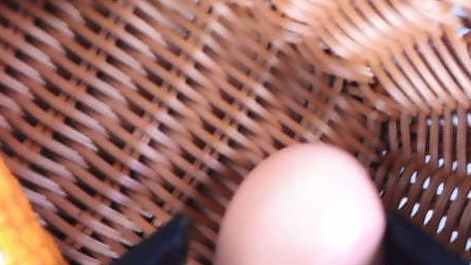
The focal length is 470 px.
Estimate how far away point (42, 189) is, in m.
0.14
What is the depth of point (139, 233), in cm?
14.5
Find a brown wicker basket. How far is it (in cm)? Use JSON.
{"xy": [355, 5], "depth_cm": 12.6}
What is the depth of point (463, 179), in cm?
13.3
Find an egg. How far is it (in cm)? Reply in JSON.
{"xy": [298, 262], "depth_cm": 10.4}
